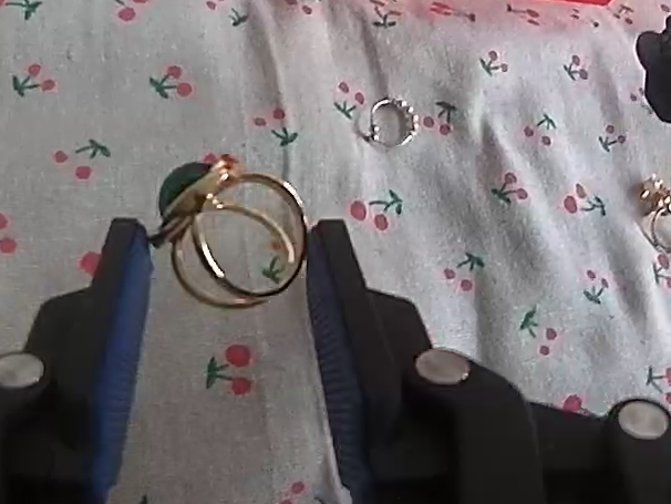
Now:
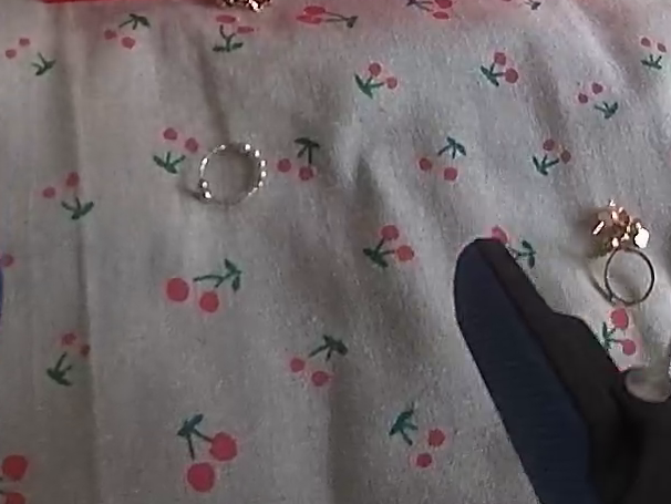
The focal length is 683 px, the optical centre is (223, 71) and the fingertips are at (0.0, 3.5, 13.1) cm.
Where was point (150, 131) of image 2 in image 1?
[329, 82]
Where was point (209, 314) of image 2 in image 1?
[382, 231]
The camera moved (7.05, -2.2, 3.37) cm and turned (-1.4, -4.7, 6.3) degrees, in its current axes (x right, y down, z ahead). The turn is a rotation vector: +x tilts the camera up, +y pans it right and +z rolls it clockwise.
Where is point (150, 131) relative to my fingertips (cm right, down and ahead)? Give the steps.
Match in image 1: (329, 82)
Lens distortion: small
Without the rotation = (329, 82) rotated by (1.4, 4.7, -6.3) degrees = (387, 50)
Shift in x = 387 − 150 = 237 px
Pixels from centre = 387 − 223 = 164 px
Depth = (focal length × move right − pixels from centre × move ahead) ÷ shift = (683 × 7.05 − 164 × 3.37) ÷ 237 = (4815.15 − 552.68) ÷ 237 = 4262.47 ÷ 237 = 18.0 cm
Right of the camera = (x − centre x) × depth ÷ focal length = (150 − 223) × 18.0 ÷ 683 = -1.9 cm
Down from the camera = (y − centre y) × depth ÷ focal length = (131 − 71) × 18.0 ÷ 683 = 1.6 cm
Offset = (right, down, depth) − fingertips = (-1.9, 1.6, 18.0) − (0.0, 3.5, 13.1) = (-1.9, -1.9, 4.9) cm
Between the fingers? no
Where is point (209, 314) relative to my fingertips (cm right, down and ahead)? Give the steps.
Match in image 1: (382, 231)
Lens distortion: small
Without the rotation = (382, 231) rotated by (1.4, 4.7, -6.3) degrees = (457, 195)
Shift in x = 457 − 209 = 248 px
Pixels from centre = 457 − 223 = 234 px
Depth = (focal length × move right − pixels from centre × move ahead) ÷ shift = (683 × 7.05 − 234 × 3.37) ÷ 248 = (4815.15 − 788.58) ÷ 248 = 4026.57 ÷ 248 = 16.2 cm
Right of the camera ≈ -0.3 cm
Down from the camera ≈ 6.0 cm
Offset = (right, down, depth) − fingertips = (-0.3, 6.0, 16.2) − (0.0, 3.5, 13.1) = (-0.3, 2.5, 3.1) cm
Between the fingers? no
